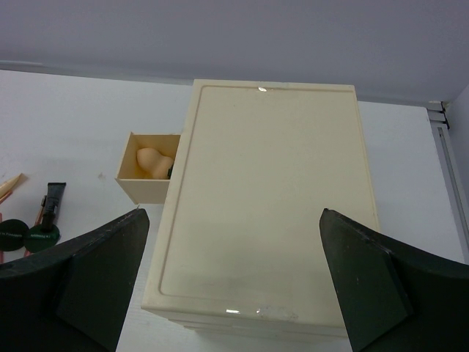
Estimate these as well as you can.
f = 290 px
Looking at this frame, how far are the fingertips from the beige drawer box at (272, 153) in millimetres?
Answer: 123 millimetres
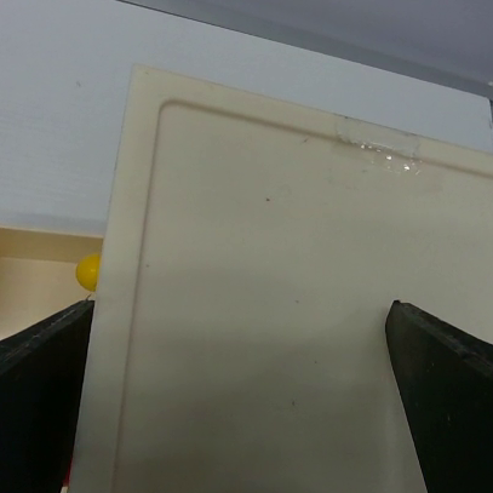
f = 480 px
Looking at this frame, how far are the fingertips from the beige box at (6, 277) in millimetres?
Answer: 245 millimetres
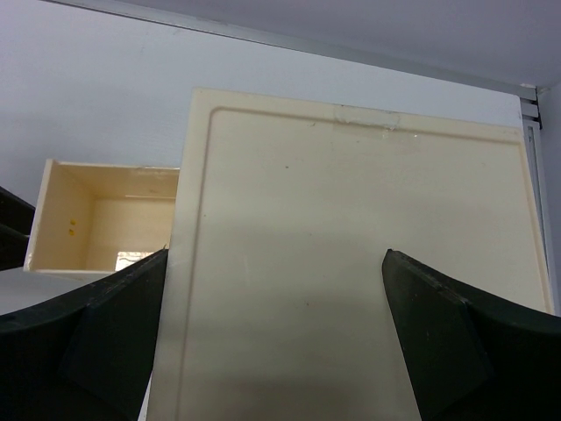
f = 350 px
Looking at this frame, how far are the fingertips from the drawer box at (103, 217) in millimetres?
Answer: 194 millimetres
